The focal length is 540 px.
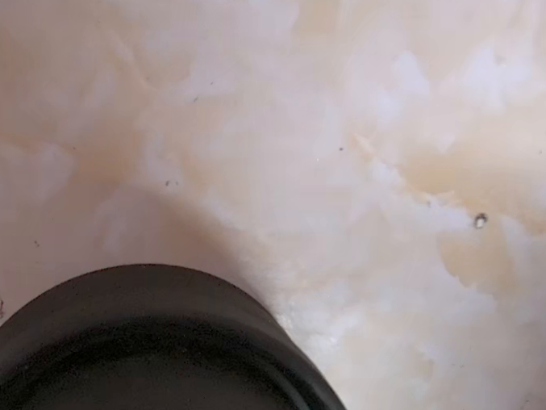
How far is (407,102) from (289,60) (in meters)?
0.030

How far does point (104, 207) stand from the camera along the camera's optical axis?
112 mm

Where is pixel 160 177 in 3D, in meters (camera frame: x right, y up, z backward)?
(-0.025, 0.006, -0.115)

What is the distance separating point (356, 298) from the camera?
5.68 inches

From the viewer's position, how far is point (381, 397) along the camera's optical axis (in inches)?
6.18

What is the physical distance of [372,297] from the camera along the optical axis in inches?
5.74

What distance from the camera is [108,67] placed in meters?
0.105

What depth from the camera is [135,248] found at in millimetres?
117

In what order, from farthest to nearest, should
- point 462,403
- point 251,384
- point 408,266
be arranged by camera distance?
point 462,403, point 408,266, point 251,384

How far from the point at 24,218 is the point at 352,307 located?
0.083 metres

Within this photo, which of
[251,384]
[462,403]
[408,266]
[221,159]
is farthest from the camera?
[462,403]

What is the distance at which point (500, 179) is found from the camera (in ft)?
0.495

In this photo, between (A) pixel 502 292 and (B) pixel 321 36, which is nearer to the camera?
(B) pixel 321 36

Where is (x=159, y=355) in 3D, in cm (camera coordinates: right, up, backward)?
(-2.1, -2.6, -9.5)

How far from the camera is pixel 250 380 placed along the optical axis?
10.0cm

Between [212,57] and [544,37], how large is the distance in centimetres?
7.6

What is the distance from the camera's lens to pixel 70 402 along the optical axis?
0.281 ft

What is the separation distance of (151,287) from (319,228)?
0.044 meters

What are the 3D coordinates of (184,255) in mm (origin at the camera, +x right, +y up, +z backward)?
(-21, -11, -122)

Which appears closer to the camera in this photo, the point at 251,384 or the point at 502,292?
the point at 251,384

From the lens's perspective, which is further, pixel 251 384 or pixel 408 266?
pixel 408 266

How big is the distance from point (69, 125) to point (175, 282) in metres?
0.038
